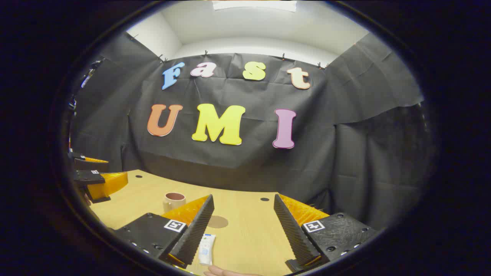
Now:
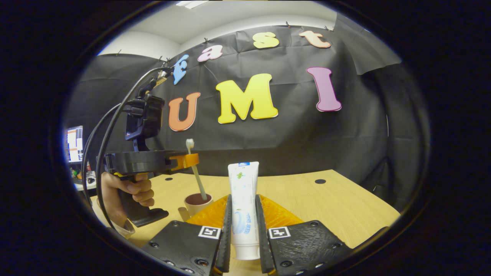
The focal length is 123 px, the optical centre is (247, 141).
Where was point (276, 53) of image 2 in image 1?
[258, 87]
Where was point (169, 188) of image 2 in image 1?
[143, 186]
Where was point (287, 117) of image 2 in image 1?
[247, 147]
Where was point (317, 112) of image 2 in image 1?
[272, 148]
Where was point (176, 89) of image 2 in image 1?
[162, 94]
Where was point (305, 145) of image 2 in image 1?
[256, 170]
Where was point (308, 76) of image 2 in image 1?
[275, 116]
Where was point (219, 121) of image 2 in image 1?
[193, 137]
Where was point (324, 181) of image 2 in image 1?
[268, 199]
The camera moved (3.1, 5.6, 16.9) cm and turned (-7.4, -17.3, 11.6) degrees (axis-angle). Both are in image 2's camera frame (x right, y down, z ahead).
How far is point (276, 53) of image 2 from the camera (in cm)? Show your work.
In image 1: (258, 87)
Lens distortion: too large to triangulate
Depth by eye ~ 63.7 cm
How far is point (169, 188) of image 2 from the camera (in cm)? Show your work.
In image 1: (143, 186)
Lens distortion: too large to triangulate
Depth by eye ~ 50.3 cm
